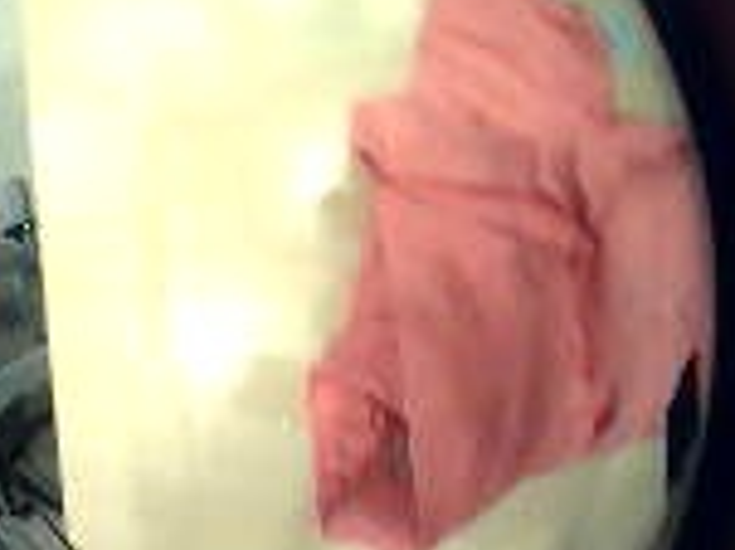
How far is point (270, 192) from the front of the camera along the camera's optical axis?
0.25 m

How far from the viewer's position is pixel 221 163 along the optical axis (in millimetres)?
243

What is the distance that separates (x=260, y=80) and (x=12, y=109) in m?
1.44

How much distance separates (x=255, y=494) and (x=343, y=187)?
8.82 inches

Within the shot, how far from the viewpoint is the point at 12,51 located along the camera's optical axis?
87.8 centimetres

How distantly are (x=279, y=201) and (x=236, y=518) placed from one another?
0.24 m

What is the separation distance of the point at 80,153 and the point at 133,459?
0.28 meters

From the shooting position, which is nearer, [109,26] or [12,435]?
[109,26]

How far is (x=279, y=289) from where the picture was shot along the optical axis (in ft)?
0.82

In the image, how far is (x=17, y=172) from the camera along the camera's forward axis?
911mm

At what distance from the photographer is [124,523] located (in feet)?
0.84

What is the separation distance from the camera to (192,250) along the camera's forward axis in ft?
0.80

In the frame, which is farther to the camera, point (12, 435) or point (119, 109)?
point (12, 435)

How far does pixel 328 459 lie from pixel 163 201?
0.20 meters

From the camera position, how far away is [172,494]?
0.843 feet

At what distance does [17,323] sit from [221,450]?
4.376 feet

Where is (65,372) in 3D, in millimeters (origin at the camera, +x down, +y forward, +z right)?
(91, 244, -249)

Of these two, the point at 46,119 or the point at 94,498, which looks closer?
the point at 46,119

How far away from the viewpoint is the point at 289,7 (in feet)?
0.79

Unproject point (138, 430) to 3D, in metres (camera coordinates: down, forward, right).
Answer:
(0.133, 0.252, -0.169)

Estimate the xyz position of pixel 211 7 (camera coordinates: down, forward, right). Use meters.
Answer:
(-0.199, 0.236, -0.078)
